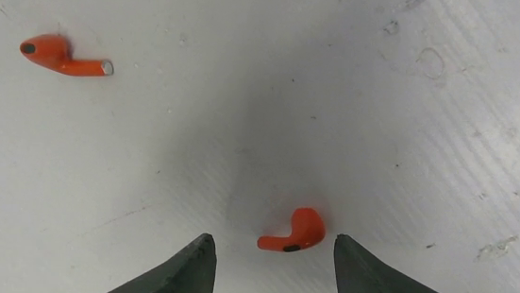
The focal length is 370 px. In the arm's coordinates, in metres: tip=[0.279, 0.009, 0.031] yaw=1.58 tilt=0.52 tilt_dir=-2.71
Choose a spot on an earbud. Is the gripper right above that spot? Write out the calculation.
Earbud: at (47, 50)
Spot straight below the gripper: (278, 236)
Gap right in the image ≈ -0.091 m
Gap up in the image ≈ 0.072 m
Image right, in the arm's axes = (cos(yaw), sin(yaw)) = (cos(1.58), sin(1.58)) = (-0.009, 1.000)
Image up, in the arm's axes = (-sin(yaw), cos(yaw)) = (-1.000, -0.009)
Move = gap right * image right + gap up * image up = -0.091 * (-0.009, 1.000) + 0.072 * (-1.000, -0.009) = (-0.071, -0.092) m
Target = tip + move = (0.279, 0.009) + (-0.071, -0.092) = (0.208, -0.083) m
Length of the move = sqrt((-0.071)^2 + (-0.092)^2) = 0.116 m
Lined up (within 0.02 m)? 0.116 >= 0.02, so no
